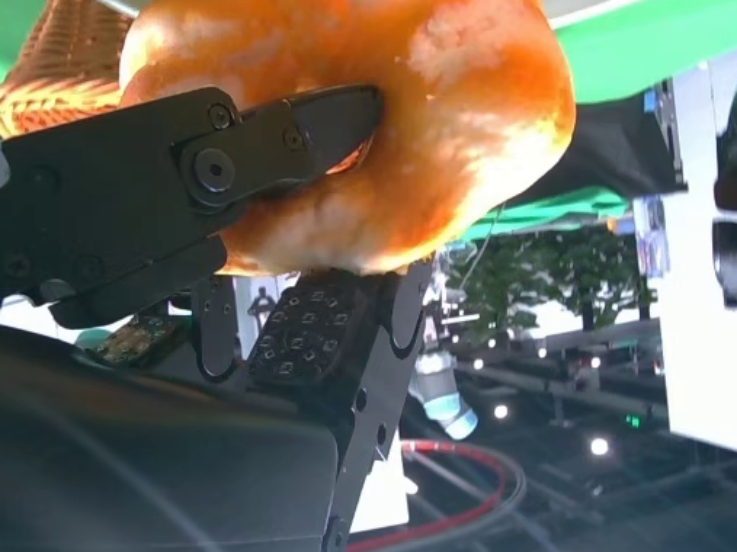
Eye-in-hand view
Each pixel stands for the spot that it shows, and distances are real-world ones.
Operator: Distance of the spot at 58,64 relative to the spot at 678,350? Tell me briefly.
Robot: About 313 cm apart.
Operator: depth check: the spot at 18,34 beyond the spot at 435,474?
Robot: no
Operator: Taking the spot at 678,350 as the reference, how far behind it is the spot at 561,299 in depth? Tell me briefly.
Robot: About 182 cm.
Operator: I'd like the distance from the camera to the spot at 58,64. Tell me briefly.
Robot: About 24 cm.
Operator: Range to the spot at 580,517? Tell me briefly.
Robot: It's 473 cm away.
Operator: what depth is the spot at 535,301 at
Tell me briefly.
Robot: Estimated at 463 cm.
